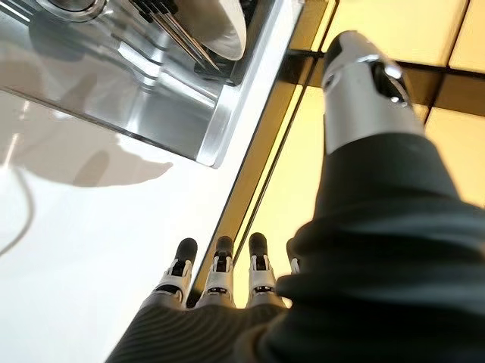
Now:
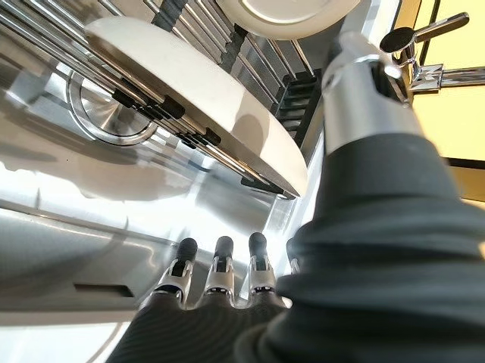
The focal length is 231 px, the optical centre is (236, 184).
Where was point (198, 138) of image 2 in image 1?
[159, 1]
